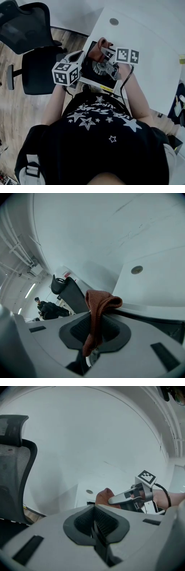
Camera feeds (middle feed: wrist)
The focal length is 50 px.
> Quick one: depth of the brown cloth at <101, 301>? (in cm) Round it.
10 cm
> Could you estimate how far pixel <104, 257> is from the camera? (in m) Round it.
0.43 m
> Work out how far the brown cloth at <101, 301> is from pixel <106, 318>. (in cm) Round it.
3 cm
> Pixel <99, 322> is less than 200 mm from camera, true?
yep
